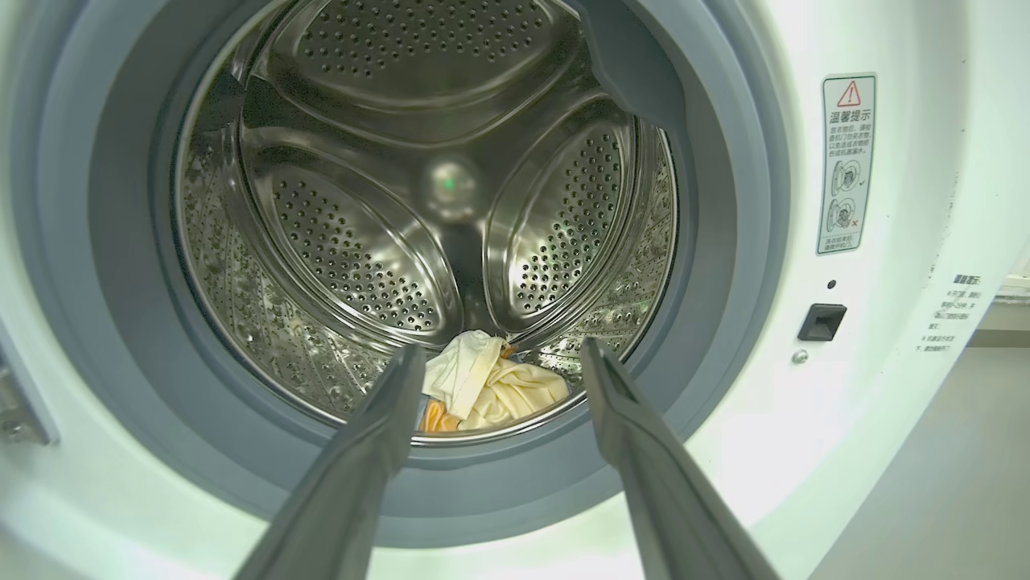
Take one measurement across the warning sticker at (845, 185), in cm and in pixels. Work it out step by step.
Real span ≈ 8.1 cm
Edge pixels: (843, 250), (849, 77)
Span in pixels = √((849 - 843)² + (250 - 77)²) = 173 px
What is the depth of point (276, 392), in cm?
27.3
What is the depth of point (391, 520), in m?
0.236
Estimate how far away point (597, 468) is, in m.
0.242
